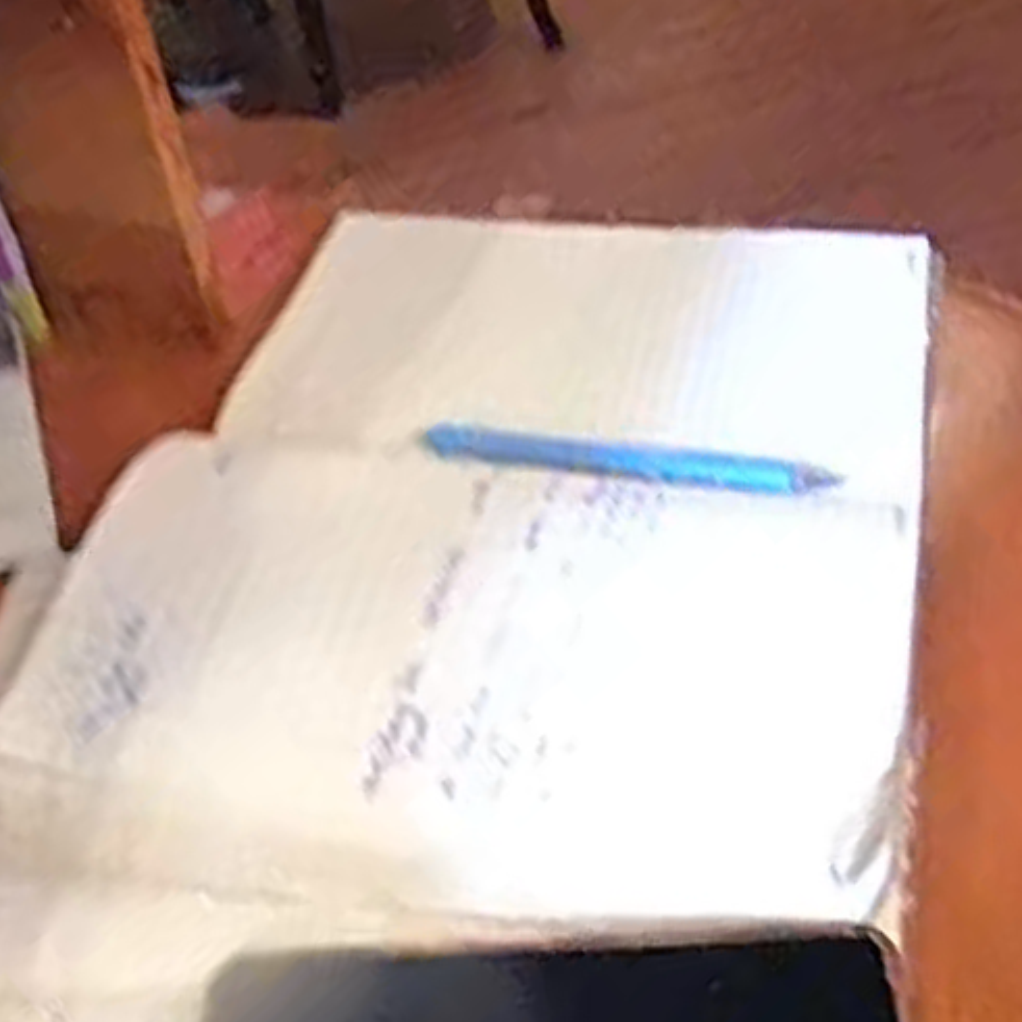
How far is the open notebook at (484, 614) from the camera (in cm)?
51.0
